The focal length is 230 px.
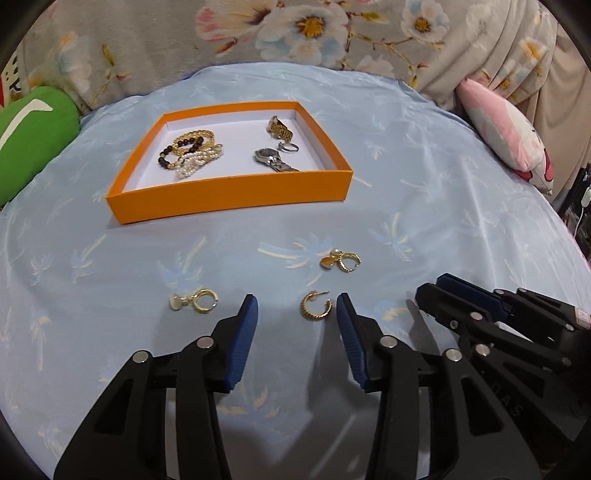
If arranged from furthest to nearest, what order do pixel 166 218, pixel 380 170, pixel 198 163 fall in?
pixel 380 170 > pixel 198 163 > pixel 166 218

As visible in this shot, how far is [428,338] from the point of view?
119 mm

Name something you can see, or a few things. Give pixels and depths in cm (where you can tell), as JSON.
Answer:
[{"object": "orange tray", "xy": [229, 194], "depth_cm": 16.6}, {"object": "ribbed gold hoop earring", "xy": [315, 305]}, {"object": "blue palm-print sheet", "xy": [443, 207], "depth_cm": 21.1}, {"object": "pearl stud", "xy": [195, 300], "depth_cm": 12.5}]

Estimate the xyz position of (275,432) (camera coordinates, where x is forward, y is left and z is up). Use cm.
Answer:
(8.3, 1.0, -9.5)

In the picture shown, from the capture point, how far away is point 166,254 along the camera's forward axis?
144mm

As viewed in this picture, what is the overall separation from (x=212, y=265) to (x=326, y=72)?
1.682 feet

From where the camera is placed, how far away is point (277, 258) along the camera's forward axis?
153mm

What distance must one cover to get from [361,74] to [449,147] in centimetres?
31.5

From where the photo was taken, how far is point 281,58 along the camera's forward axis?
0.420 meters

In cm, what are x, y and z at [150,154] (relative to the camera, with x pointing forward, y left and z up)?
(22.4, 17.8, 10.5)

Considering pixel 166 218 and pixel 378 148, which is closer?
pixel 166 218

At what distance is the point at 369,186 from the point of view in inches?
8.63

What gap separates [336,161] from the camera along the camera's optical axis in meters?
0.203

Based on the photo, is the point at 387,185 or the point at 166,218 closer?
the point at 166,218

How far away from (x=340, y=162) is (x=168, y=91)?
438 mm

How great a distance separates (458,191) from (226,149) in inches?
11.77

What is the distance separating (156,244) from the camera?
149 mm

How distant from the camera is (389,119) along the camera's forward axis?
357mm
